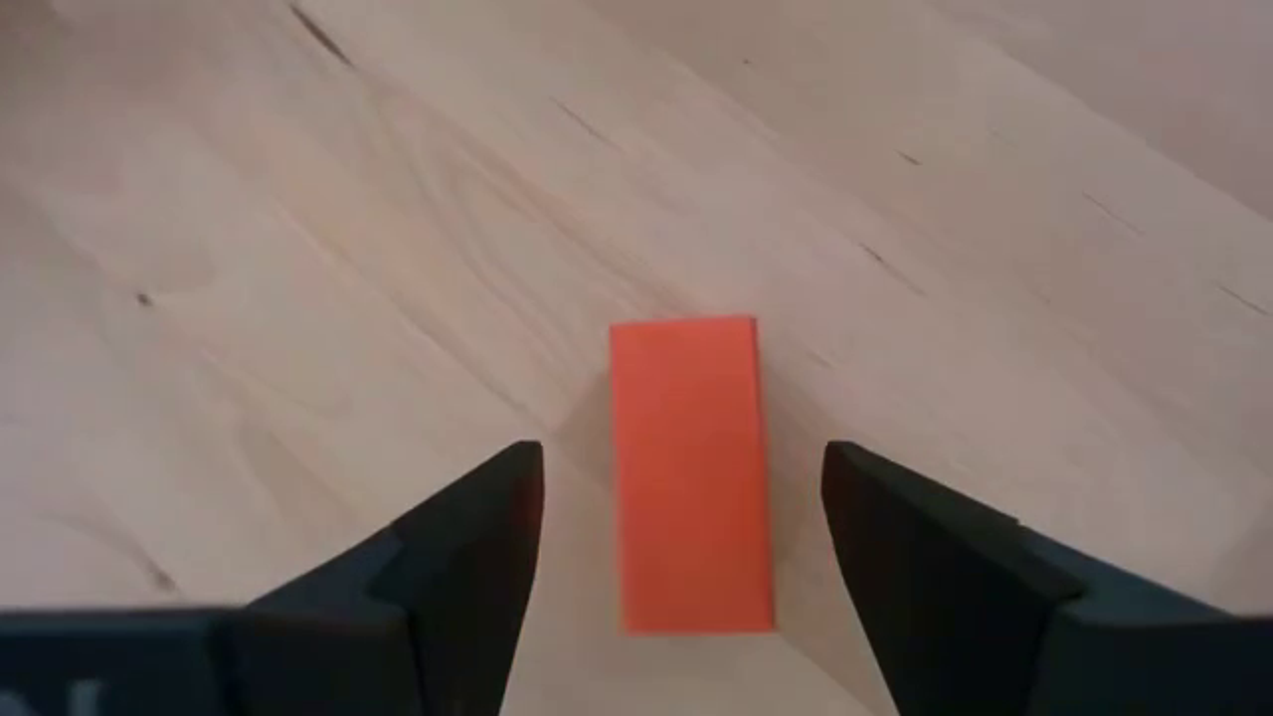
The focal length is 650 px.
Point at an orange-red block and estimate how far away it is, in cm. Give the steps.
Position in the image: (697, 565)
Edges: (683, 321), (699, 631)
Span in the image = √((699 − 683)² + (631 − 321)²) = 310 px
Actual span ≈ 5.8 cm
Distance from the camera = focal length × actual span / span in the image = 650 × 5.8 / 310 = 12.2 cm
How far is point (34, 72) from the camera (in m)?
0.196
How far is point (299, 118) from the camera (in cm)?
18.2
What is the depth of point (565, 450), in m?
0.161
